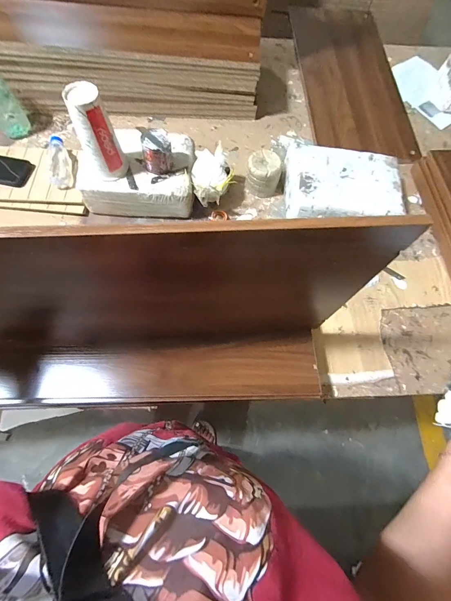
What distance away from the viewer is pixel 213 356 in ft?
1.740

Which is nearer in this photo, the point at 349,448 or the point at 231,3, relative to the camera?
the point at 231,3

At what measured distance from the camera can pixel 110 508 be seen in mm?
224

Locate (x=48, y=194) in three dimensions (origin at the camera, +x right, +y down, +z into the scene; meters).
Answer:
(-0.454, -0.273, 0.722)

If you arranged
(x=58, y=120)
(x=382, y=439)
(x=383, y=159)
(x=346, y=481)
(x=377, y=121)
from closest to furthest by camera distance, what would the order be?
(x=383, y=159)
(x=58, y=120)
(x=377, y=121)
(x=346, y=481)
(x=382, y=439)

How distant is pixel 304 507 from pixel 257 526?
3.913 ft

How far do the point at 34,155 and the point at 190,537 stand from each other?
92.3cm

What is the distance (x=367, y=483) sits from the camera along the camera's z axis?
127.1 cm

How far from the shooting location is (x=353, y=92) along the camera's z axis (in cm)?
97.3

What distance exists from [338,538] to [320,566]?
1.241m

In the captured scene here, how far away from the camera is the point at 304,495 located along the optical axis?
1166 mm

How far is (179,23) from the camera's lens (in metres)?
0.791

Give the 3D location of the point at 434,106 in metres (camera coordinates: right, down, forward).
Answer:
(0.726, -0.673, 0.975)

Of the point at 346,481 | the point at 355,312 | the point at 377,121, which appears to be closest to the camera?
the point at 355,312

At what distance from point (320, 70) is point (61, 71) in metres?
0.820

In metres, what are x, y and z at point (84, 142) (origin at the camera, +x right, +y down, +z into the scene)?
(-0.287, -0.322, 0.573)

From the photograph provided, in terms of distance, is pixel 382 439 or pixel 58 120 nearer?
pixel 58 120

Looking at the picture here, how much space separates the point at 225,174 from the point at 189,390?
1.705 ft

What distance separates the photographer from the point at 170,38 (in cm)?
79.9

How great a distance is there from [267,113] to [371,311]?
0.722 m

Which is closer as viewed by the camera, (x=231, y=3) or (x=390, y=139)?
(x=231, y=3)

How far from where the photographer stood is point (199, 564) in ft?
0.597

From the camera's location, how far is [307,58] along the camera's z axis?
986mm
